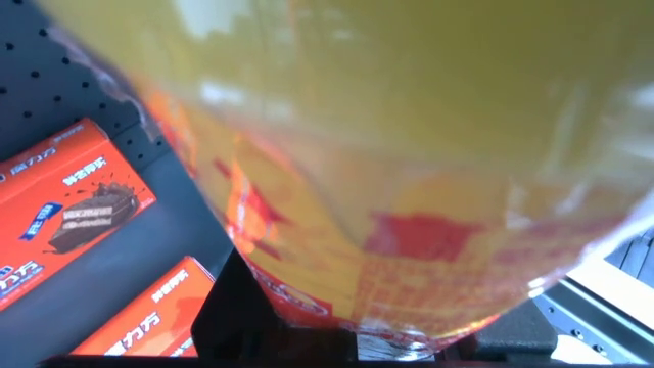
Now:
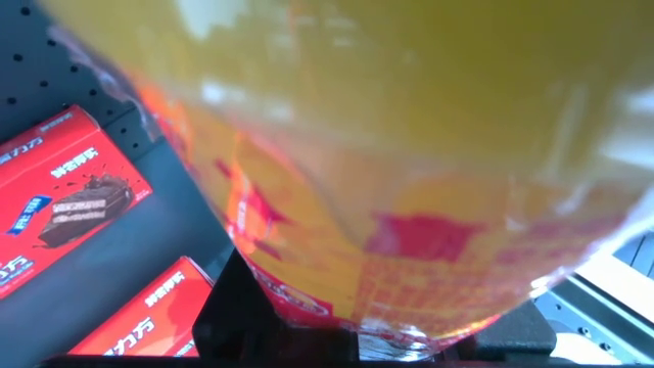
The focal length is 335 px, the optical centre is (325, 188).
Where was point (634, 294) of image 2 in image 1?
[624, 297]
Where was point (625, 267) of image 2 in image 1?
[616, 270]
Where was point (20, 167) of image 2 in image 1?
[35, 175]
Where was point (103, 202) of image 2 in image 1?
[110, 210]
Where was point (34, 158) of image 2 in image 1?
[47, 167]
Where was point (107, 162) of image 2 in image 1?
[115, 171]
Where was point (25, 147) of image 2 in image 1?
[39, 157]
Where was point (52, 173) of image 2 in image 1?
[64, 181]
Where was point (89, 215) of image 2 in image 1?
[97, 221]
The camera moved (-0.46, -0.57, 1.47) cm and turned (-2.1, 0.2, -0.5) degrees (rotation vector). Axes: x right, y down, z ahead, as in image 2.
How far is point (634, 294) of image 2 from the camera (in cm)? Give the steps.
Same point in image 1: (624, 297)
Lens distortion: small
Without the rotation = (624, 297) rotated by (2.1, -0.2, 0.5) degrees = (618, 286)
Shift in x = 618 - 634 = -16 px
Pixels from centre = 618 - 325 = 293 px
Depth = (focal length * move right - pixels from centre * move ahead) / shift = (335 * (-0.46) - 293 * 1.47) / (-16) = (-154.1 - 430.71) / (-16) = -584.81 / (-16) = 36.6 cm
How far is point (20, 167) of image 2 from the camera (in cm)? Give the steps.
Same point in image 1: (35, 175)
Lens distortion: small
Without the rotation = (35, 175) rotated by (2.1, -0.2, 0.5) degrees = (32, 160)
Shift in x = 32 - 20 = 12 px
Pixels from centre = 32 - 325 = -293 px
Depth = (focal length * move right - pixels from centre * move ahead) / shift = (335 * (-0.46) - (-293) * 1.47) / 12 = (-154.1 - (-430.71)) / 12 = 276.61 / 12 = 23.1 cm
